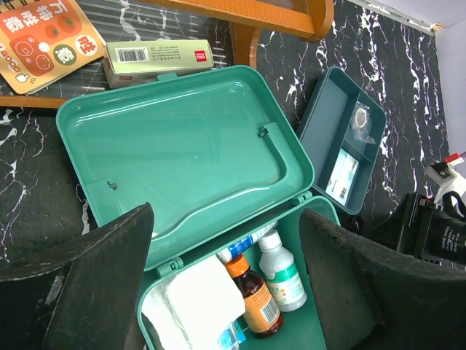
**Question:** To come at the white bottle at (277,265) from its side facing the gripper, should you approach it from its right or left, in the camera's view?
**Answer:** left

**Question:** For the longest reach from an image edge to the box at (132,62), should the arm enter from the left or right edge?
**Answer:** right

